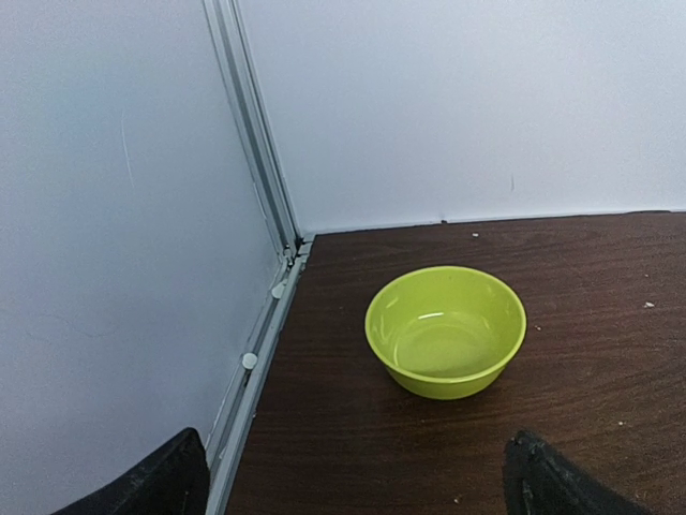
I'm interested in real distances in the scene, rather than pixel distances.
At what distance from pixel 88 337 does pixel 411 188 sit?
39.2 centimetres

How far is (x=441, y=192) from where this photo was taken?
0.451m

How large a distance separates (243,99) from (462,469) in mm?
427

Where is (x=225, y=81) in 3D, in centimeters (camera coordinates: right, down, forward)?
(-14.7, -21.7, 36.3)

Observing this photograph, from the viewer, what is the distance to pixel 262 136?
41.8 centimetres

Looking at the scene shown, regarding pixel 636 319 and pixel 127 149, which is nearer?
pixel 127 149

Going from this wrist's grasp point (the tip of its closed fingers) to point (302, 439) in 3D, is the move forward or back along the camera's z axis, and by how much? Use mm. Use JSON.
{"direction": "forward", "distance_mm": 147}

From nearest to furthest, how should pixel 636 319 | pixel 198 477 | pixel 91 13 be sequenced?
1. pixel 198 477
2. pixel 91 13
3. pixel 636 319

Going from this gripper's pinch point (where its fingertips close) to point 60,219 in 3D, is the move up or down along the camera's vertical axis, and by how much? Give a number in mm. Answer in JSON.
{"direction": "up", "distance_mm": 83}

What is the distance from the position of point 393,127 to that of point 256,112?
16.7 centimetres

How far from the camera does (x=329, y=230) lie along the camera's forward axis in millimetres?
502

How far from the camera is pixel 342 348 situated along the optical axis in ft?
1.009

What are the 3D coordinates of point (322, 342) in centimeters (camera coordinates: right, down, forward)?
(-2.7, 6.6, 31.6)

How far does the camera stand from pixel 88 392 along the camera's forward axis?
17.7cm

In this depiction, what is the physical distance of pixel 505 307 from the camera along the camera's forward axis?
0.251 m

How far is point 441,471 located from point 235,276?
0.942ft

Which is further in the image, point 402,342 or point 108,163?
point 402,342

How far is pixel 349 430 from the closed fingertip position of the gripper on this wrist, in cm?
16.0

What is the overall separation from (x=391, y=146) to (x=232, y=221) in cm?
21.1

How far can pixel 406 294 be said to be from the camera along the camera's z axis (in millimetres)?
286

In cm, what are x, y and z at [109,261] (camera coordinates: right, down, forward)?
(-16.6, -0.5, 20.9)

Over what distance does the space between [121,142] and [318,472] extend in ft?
0.899

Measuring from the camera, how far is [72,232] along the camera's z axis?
0.177m

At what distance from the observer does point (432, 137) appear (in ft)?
1.347

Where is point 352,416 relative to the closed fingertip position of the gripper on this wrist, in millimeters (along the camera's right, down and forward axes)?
(-1, 55, 156)

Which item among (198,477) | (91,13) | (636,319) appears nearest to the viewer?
(198,477)

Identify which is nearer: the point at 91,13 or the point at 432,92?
the point at 91,13
